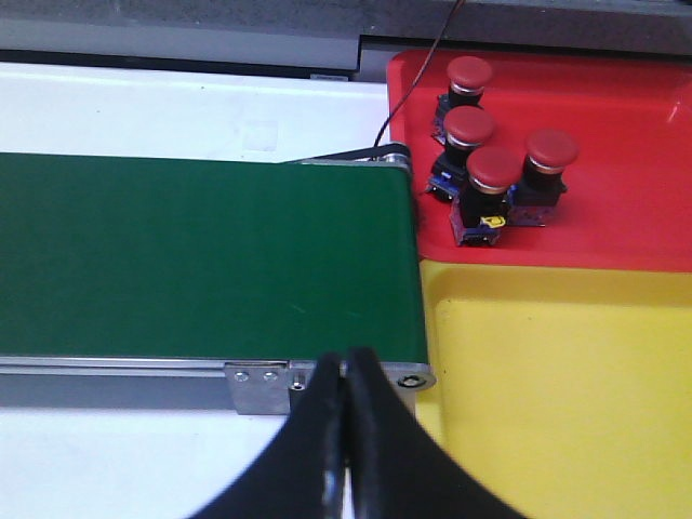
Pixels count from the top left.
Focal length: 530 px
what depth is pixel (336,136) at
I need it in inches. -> 19.5 inches
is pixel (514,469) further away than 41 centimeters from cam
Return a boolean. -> false
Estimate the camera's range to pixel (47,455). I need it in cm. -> 31.2 centimeters
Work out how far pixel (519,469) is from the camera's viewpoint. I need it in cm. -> 32.3 centimeters
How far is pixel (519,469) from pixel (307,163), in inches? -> 9.4 inches
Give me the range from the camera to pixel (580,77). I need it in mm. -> 527 millimeters
